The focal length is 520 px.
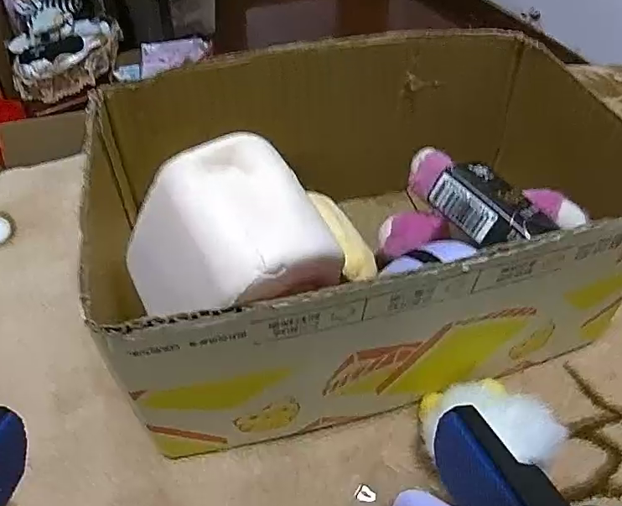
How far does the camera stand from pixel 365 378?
7.84 inches

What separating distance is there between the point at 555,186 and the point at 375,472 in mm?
186

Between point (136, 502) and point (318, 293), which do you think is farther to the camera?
point (136, 502)

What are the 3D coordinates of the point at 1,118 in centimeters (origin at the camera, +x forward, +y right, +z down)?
(71.2, -49.5, -22.5)

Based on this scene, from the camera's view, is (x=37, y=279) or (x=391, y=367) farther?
(x=37, y=279)

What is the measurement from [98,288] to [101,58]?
3.631ft

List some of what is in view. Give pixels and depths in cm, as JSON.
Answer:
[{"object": "pale pink block plush", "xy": [230, 231], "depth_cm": 14.1}]

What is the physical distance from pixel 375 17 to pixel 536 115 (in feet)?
5.27

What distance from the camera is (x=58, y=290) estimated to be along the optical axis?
279mm

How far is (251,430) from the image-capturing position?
0.21 m

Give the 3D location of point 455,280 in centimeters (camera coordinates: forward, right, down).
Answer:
(16.1, 4.6, 0.8)

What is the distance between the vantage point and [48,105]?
1.03 meters

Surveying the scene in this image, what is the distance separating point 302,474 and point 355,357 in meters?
0.07

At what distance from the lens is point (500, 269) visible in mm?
165

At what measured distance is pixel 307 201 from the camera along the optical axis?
157 millimetres

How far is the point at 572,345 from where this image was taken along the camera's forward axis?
24.7cm

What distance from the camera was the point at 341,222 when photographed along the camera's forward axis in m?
0.25

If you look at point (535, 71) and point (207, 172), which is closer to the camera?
point (207, 172)
